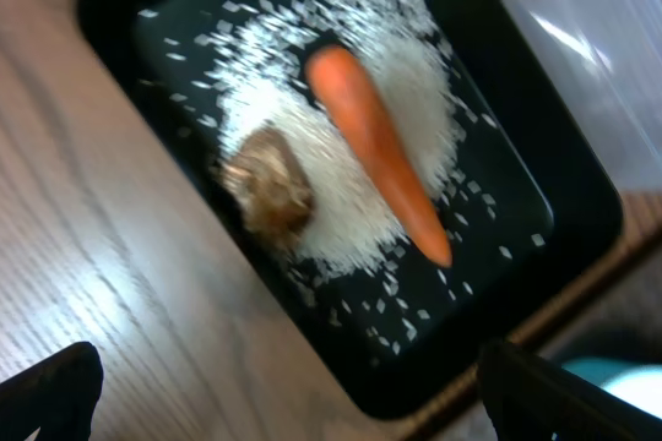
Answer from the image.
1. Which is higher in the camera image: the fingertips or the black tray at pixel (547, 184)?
the black tray at pixel (547, 184)
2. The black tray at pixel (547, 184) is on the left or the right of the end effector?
right
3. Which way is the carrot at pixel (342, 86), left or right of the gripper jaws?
right
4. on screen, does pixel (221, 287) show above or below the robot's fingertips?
above
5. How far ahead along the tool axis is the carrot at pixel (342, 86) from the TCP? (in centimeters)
14.6
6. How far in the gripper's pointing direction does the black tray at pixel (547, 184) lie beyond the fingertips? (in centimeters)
16.5
